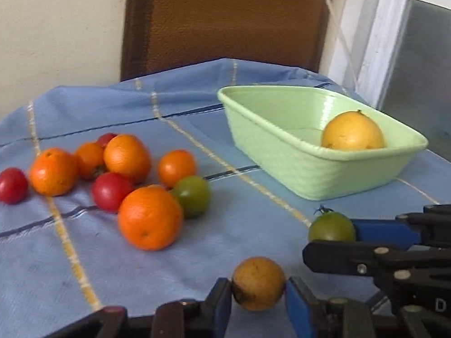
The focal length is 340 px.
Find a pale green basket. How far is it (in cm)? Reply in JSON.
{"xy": [266, 128], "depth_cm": 25.5}
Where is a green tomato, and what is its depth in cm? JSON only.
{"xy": [191, 191], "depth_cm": 21.5}
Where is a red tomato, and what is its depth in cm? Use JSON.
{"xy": [12, 185], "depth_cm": 19.4}
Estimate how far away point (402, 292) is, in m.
0.121
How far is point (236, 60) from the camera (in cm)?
48.4
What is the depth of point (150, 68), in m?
0.414
